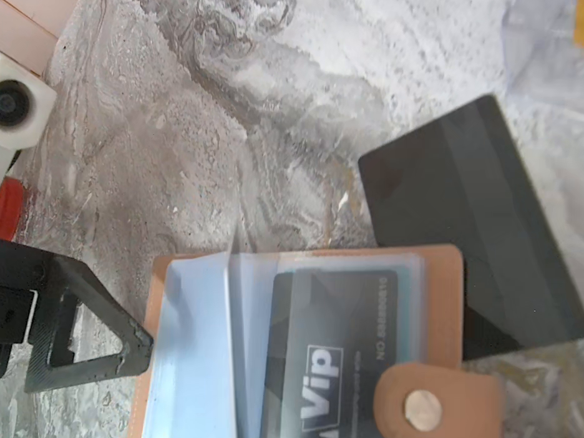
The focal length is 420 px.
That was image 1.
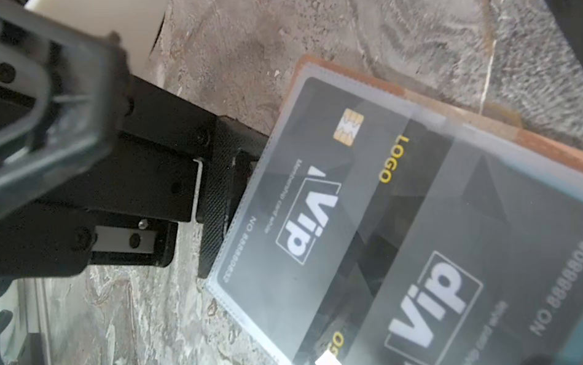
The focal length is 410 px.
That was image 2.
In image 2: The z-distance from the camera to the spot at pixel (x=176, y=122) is 168 millimetres.
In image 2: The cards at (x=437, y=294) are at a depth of 113 millimetres.
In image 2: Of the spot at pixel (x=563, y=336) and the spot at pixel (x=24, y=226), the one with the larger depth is the spot at pixel (x=24, y=226).
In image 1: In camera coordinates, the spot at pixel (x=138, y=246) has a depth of 261 millimetres.
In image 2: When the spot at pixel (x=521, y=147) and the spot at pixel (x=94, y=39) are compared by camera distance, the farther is the spot at pixel (x=521, y=147).
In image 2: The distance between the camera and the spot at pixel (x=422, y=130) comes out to 125 millimetres.
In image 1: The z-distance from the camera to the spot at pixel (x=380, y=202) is 180 millimetres.
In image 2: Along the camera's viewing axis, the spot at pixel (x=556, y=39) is 114 millimetres out.
